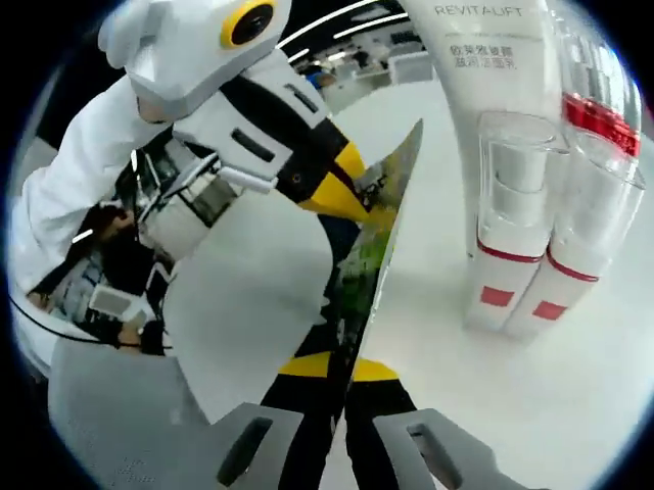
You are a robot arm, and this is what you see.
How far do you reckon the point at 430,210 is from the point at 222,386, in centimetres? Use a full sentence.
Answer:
Going straight from the point at 430,210 to the point at 222,386 covers 26.6 centimetres.
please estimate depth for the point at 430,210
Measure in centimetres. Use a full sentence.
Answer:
From the viewpoint of this photo, the point at 430,210 is 19.4 centimetres away.
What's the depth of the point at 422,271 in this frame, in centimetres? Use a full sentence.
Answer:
The point at 422,271 is at a depth of 15.9 centimetres.
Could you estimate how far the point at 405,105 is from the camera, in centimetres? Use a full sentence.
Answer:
Seen from the camera, the point at 405,105 lies at a depth of 45.2 centimetres.
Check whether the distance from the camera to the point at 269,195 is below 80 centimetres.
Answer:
yes
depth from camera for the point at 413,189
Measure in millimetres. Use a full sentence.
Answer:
From the lens, the point at 413,189 is about 224 millimetres away.
